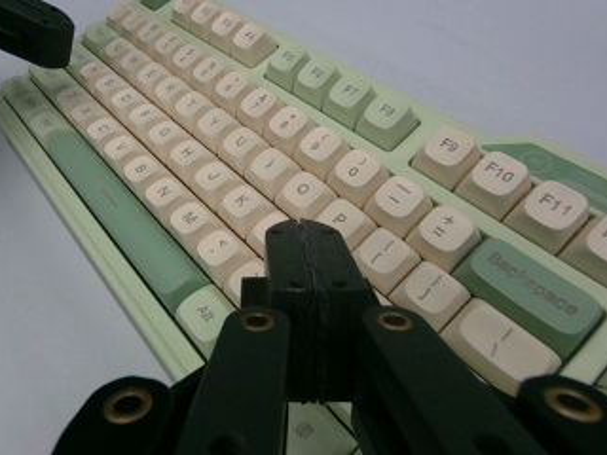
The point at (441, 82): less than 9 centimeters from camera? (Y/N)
N
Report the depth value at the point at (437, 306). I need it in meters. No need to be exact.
0.13 meters
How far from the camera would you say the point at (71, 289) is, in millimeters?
176 millimeters
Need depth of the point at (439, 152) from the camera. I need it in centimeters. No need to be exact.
15 centimeters
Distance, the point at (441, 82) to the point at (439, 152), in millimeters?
93 millimeters
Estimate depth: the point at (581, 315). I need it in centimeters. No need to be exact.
12 centimeters
